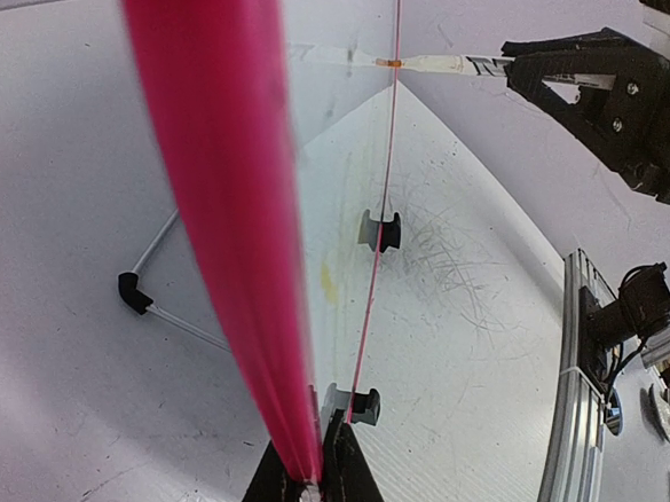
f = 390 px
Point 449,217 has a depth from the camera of 17.7 inches.
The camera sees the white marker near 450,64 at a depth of 6.6 inches.
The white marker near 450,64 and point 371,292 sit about 7.5 inches from each other.
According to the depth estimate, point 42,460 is 5.1 inches from the camera.
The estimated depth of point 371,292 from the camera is 12.3 inches.
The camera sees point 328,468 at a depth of 3.0 inches.
